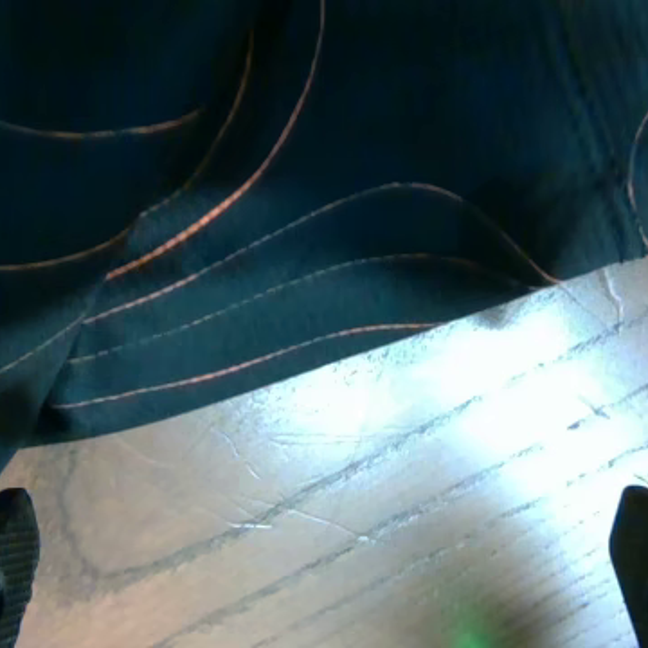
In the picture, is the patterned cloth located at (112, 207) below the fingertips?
no

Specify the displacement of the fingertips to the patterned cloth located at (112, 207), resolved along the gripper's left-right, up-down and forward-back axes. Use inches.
left by 1.2; up by 2.0; forward by 0.4

